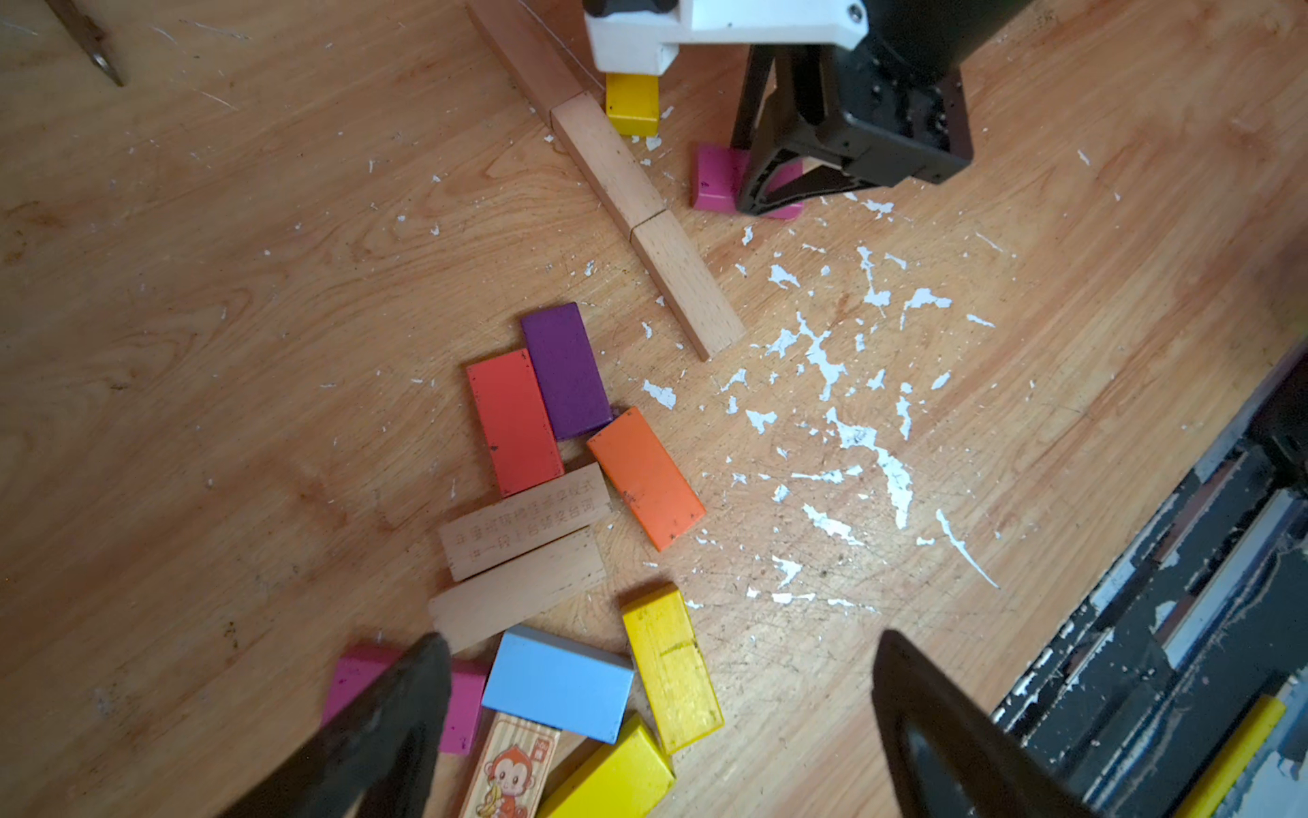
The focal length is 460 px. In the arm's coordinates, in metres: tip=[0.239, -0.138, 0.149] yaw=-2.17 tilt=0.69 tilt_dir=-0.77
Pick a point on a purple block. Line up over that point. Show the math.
Purple block: at (567, 367)
Going straight down, the gripper lands at: (623, 566)
Offset right in the picture: about -0.031 m
Offset up in the picture: about 0.089 m
Picture right, in the arm's axes = (cos(yaw), sin(yaw)) = (cos(-2.17), sin(-2.17)) = (-0.564, -0.826)
Picture up, in the arm's axes = (-sin(yaw), cos(yaw)) = (0.826, -0.564)
Move = offset right * picture right + offset up * picture up = -0.031 * (-0.564, -0.826) + 0.089 * (0.826, -0.564) = (0.091, -0.025) m
Goal = tip + move = (0.239, -0.138) + (0.091, -0.025) = (0.330, -0.163) m
Distance to move = sqrt(0.091^2 + (-0.025)^2) = 0.094 m
Lined up already (within 0.02 m)? 0.094 >= 0.02, so no
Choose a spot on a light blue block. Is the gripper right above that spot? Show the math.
Light blue block: at (558, 684)
Going straight down, the gripper lands at: (623, 566)
Offset right in the picture: about -0.029 m
Offset up in the picture: about -0.044 m
Picture right, in the arm's axes = (cos(yaw), sin(yaw)) = (cos(-2.17), sin(-2.17)) = (-0.564, -0.826)
Picture up, in the arm's axes = (-sin(yaw), cos(yaw)) = (0.826, -0.564)
Move = offset right * picture right + offset up * picture up = -0.029 * (-0.564, -0.826) + (-0.044) * (0.826, -0.564) = (-0.020, 0.049) m
Goal = tip + move = (0.239, -0.138) + (-0.020, 0.049) = (0.219, -0.089) m
Distance to move = sqrt((-0.020)^2 + 0.049^2) = 0.053 m
Lined up (within 0.02 m)? 0.053 >= 0.02, so no
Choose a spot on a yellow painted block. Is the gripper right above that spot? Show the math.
Yellow painted block: at (672, 686)
Going straight down, the gripper lands at: (623, 566)
Offset right in the picture: about 0.021 m
Offset up in the picture: about -0.047 m
Picture right, in the arm's axes = (cos(yaw), sin(yaw)) = (cos(-2.17), sin(-2.17)) = (-0.564, -0.826)
Picture up, in the arm's axes = (-sin(yaw), cos(yaw)) = (0.826, -0.564)
Move = offset right * picture right + offset up * picture up = 0.021 * (-0.564, -0.826) + (-0.047) * (0.826, -0.564) = (-0.051, 0.009) m
Goal = tip + move = (0.239, -0.138) + (-0.051, 0.009) = (0.188, -0.129) m
Distance to move = sqrt((-0.051)^2 + 0.009^2) = 0.052 m
Lined up (within 0.02 m)? 0.052 >= 0.02, so no
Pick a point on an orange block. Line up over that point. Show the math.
Orange block: at (646, 479)
Going straight down, the gripper lands at: (623, 566)
Offset right in the picture: about 0.010 m
Offset up in the picture: about 0.039 m
Picture right, in the arm's axes = (cos(yaw), sin(yaw)) = (cos(-2.17), sin(-2.17)) = (-0.564, -0.826)
Picture up, in the arm's axes = (-sin(yaw), cos(yaw)) = (0.826, -0.564)
Move = offset right * picture right + offset up * picture up = 0.010 * (-0.564, -0.826) + 0.039 * (0.826, -0.564) = (0.027, -0.030) m
Goal = tip + move = (0.239, -0.138) + (0.027, -0.030) = (0.266, -0.168) m
Distance to move = sqrt(0.027^2 + (-0.030)^2) = 0.040 m
Lined up already (within 0.02 m)? 0.040 >= 0.02, so no
